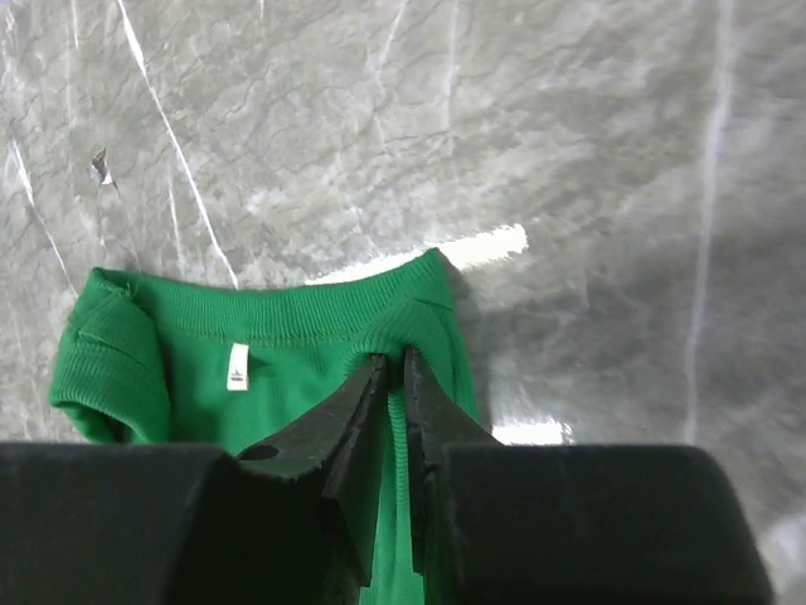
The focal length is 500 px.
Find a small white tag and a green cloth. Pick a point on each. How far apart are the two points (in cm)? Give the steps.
Small white tag: at (239, 358), depth ~ 20.3 cm
Green cloth: at (141, 371), depth ~ 20.6 cm
Gap across the image ~ 4.3 cm
Depth gap = 20.6 - 20.3 = 0.3 cm
Total distance = sqrt(gap across the image**2 + depth gap**2) = sqrt(4.3**2 + 0.3**2) = 4.3 cm
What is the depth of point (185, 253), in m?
0.214
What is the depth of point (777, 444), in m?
0.140
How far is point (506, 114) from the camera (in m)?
0.153
